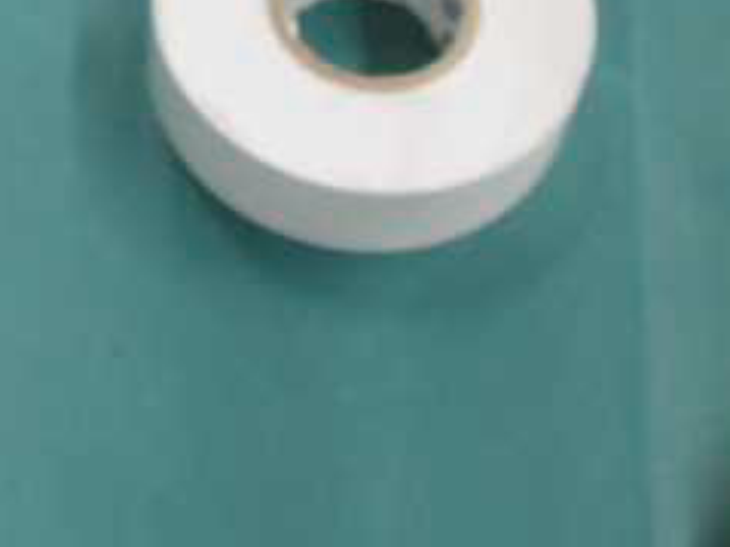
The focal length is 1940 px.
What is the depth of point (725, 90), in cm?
34.8
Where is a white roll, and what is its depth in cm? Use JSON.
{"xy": [361, 163], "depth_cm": 31.5}
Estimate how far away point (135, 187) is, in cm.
33.1
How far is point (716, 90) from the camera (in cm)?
34.7
